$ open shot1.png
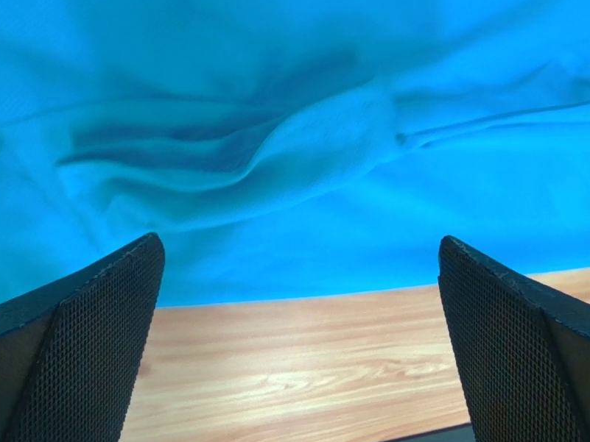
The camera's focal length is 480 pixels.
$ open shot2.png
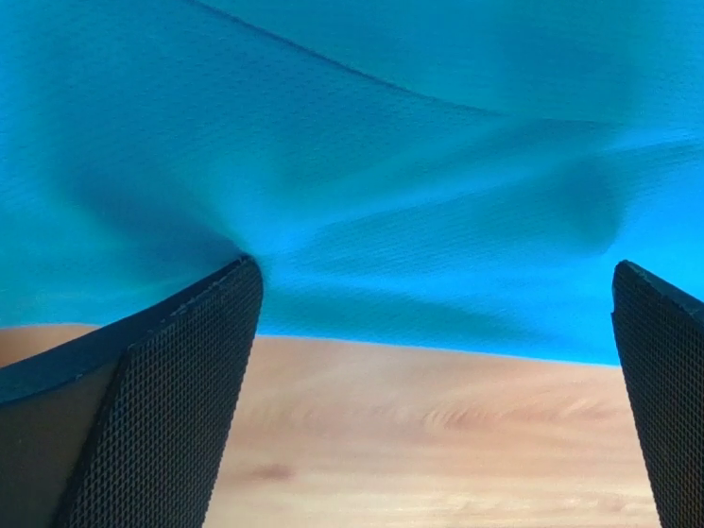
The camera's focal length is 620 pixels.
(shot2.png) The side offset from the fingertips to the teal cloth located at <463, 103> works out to 6 mm to the right.
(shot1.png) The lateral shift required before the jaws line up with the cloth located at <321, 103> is 9 mm to the right.
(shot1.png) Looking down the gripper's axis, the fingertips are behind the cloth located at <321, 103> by 92 mm.
